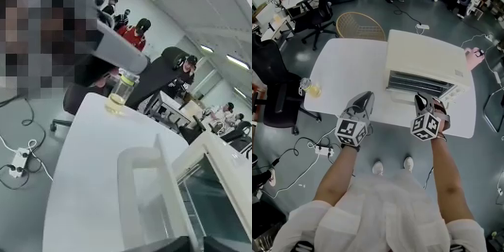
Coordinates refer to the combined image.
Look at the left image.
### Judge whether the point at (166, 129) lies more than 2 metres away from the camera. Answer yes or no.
no

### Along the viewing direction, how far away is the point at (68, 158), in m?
Close to 0.379 metres.

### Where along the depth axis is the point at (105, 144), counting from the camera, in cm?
The depth is 47.4 centimetres.

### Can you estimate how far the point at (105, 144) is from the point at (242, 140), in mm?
It's about 2820 millimetres.

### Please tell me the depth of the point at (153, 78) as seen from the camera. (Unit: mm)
Roughly 1155 millimetres from the viewpoint.

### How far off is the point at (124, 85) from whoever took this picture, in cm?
55.9 centimetres.

